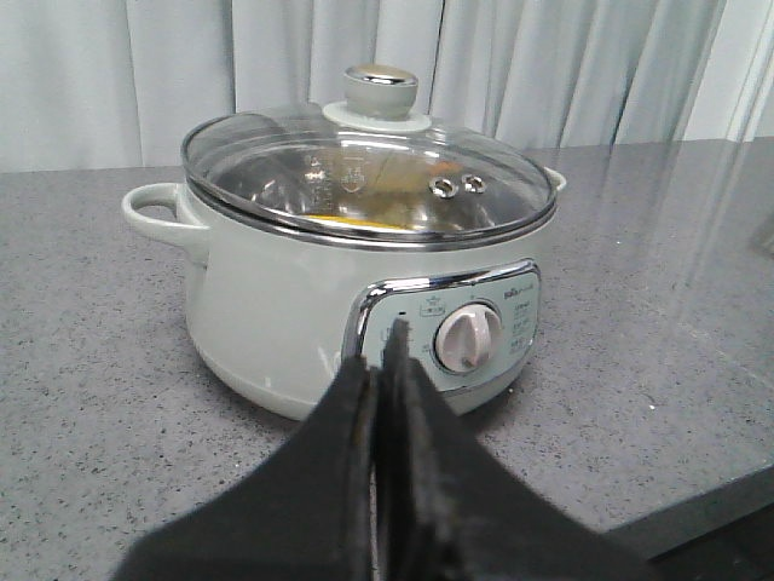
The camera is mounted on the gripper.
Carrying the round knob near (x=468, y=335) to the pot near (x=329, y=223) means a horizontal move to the left in the frame.
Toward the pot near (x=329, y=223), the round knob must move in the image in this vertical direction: up.
